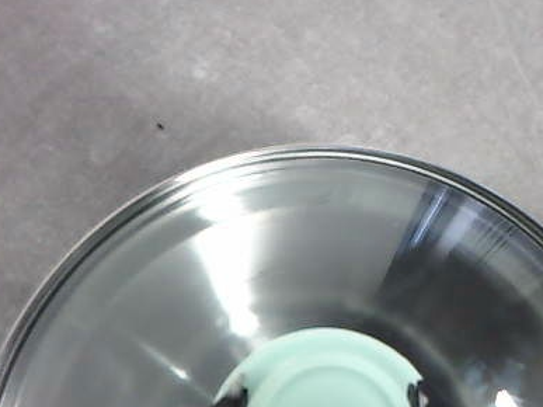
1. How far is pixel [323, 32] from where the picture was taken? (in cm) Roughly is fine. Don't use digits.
thirty-seven centimetres
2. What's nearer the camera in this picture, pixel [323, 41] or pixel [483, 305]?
pixel [483, 305]
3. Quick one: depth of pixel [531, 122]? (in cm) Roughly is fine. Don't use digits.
thirty-four centimetres
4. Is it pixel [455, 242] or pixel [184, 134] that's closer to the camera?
pixel [455, 242]
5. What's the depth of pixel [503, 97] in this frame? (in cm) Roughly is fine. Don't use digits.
thirty-four centimetres
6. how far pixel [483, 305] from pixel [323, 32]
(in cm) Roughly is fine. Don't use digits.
twenty-four centimetres
